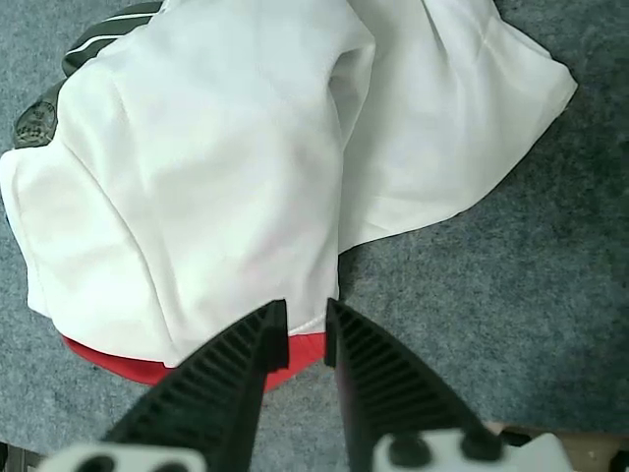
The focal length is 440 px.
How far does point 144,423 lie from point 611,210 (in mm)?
236

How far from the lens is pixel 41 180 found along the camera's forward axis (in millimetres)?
205

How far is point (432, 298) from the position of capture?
253mm

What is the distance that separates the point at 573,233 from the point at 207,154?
7.37 inches

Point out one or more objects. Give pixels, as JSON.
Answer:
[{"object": "dark striped cloth", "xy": [89, 50]}]

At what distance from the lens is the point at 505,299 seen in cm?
24.0

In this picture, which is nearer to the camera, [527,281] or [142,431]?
[142,431]

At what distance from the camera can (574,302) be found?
23.0cm

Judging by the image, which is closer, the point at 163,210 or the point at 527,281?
the point at 163,210

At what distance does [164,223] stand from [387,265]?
0.127m

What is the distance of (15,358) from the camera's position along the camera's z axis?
1.170 ft

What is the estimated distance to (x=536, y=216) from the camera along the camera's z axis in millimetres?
236

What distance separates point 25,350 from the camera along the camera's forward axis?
13.91 inches

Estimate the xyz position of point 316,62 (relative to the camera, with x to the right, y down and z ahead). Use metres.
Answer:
(0.002, -0.068, 0.174)

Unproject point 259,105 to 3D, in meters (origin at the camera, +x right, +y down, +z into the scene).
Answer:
(-0.022, -0.054, 0.181)

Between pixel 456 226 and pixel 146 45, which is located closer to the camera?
pixel 146 45

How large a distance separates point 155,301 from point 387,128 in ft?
0.502

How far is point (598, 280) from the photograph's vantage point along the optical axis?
22.7 centimetres
